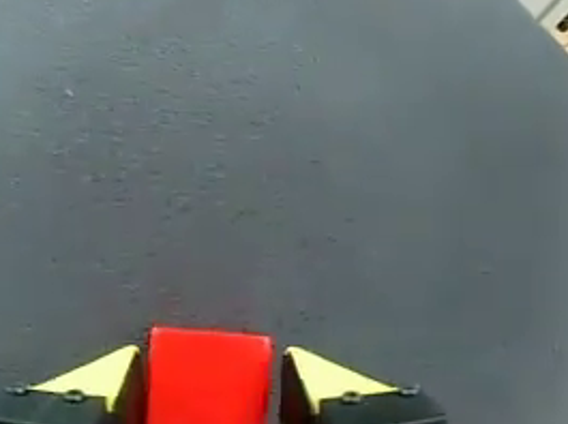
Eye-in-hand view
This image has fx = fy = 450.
delta depth the surface at 326,352 vs the held red cube seen at 208,388? (in inches) -> The gap is 1.5 inches.
For the log: distance between the surface at 3,240 and the surface at 275,22? (in inches) -> I'd say 5.1 inches.
The surface at 3,240: more than 10 inches from the lens or not? (yes/no) -> no
hey which is further back, the surface at 215,56 or the surface at 31,384 -> The surface at 215,56 is further away.
Find the distance between the surface at 275,22 and the camera. (in inches) -> 6.6 inches.
